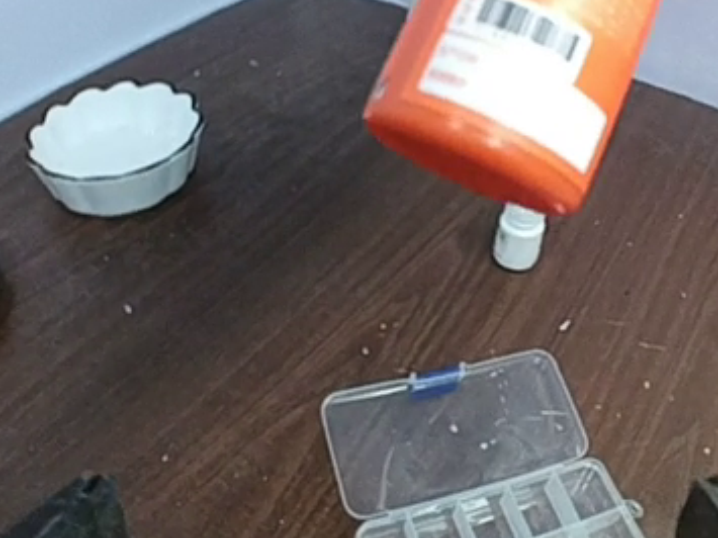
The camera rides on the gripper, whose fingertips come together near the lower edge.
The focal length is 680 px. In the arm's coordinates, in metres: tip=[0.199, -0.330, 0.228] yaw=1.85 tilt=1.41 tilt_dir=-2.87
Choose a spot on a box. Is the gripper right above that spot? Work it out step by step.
Box: pixel (482, 504)
Where the gripper would land: below the image
Gap right in the image ≈ 0.046 m
Gap up in the image ≈ 0.117 m
Image right, in the arm's axes = (cos(yaw), sin(yaw)) = (cos(1.85), sin(1.85)) = (-0.276, 0.961)
Image up, in the arm's axes = (-sin(yaw), cos(yaw)) = (-0.961, -0.276)
Move = gap right × image right + gap up × image up = 0.046 × (-0.276, 0.961) + 0.117 × (-0.961, -0.276) = (-0.125, 0.012) m
Goal = tip + move = (0.199, -0.330) + (-0.125, 0.012) = (0.074, -0.318) m
Distance to move = √((-0.125)² + 0.012²) = 0.126 m
Lined up (within 0.02 m)? 0.126 ≥ 0.02, so no
